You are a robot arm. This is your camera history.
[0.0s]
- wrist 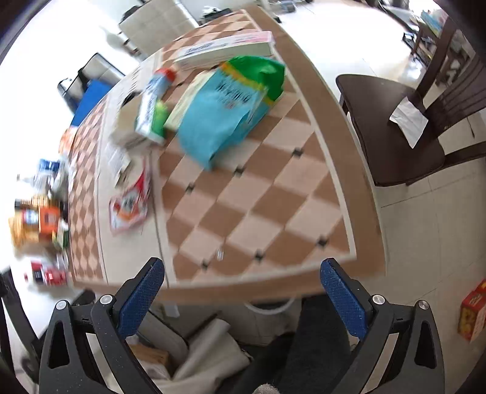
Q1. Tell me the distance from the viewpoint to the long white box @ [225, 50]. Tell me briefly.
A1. Roughly 268 mm.

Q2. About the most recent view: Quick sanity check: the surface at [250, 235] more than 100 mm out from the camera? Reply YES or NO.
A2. YES

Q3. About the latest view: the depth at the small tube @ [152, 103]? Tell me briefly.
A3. About 287 mm.

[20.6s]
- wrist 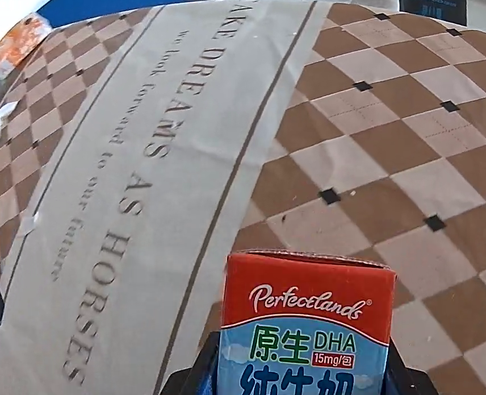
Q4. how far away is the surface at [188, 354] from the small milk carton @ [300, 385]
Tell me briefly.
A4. roughly 172 mm

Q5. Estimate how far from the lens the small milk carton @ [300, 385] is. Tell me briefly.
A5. 89 mm.

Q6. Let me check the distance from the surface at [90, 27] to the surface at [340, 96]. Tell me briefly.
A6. approx 463 mm

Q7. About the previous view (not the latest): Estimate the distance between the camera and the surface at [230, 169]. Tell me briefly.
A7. 260 mm or so.

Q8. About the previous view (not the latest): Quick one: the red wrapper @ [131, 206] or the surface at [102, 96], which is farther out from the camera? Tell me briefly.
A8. The surface at [102, 96] lies farther out.

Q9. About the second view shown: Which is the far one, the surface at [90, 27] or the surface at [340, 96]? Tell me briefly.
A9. The surface at [90, 27], by depth.

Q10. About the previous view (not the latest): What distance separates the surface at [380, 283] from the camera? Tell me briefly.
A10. 738 mm or so.

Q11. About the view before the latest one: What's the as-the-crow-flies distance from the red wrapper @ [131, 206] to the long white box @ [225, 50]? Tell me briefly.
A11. Best guess: 355 mm.

